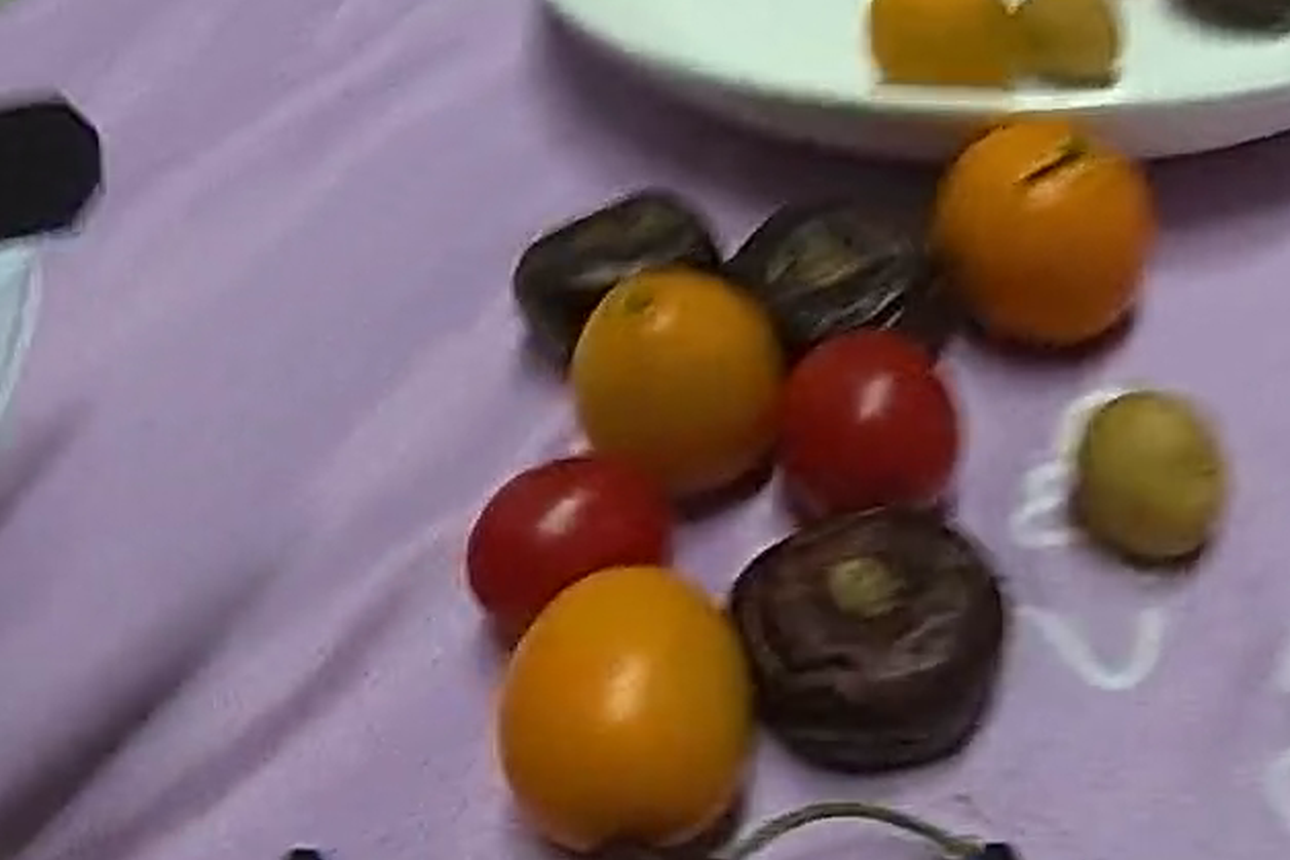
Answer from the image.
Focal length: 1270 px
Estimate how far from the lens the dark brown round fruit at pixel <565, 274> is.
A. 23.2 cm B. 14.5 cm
A
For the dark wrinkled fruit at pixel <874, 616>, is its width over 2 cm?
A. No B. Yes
B
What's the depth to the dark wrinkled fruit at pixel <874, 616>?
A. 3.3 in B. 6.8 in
B
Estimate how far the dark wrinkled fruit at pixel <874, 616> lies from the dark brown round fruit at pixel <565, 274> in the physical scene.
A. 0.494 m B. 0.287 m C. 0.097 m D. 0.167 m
C
